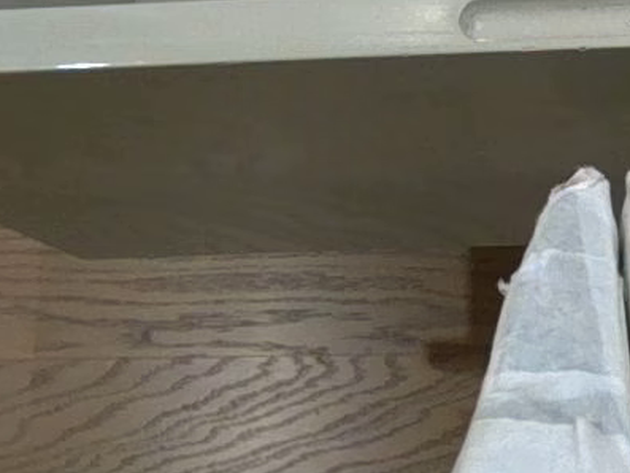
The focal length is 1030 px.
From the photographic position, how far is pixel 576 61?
27.0cm

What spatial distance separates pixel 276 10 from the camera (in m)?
0.28

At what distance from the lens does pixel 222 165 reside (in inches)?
14.49

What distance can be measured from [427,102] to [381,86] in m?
0.02

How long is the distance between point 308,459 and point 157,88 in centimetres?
60.6

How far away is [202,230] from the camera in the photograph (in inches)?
17.87

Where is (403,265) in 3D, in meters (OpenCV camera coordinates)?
(0.079, 0.025, 0.877)

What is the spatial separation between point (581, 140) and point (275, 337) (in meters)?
0.60

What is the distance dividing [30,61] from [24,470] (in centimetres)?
69.3

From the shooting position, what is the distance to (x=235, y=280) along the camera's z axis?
3.012 feet

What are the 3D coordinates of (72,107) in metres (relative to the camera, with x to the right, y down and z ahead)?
(-0.068, -0.038, 0.323)

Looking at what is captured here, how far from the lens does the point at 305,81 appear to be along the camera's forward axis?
293 millimetres

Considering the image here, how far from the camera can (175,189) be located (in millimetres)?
400

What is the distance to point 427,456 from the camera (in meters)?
0.84

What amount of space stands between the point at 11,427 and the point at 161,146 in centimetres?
65.1

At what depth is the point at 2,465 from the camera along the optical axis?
93.2cm

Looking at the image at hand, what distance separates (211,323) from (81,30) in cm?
63.3

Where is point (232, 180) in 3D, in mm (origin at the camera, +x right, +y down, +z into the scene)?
(-27, -20, 384)
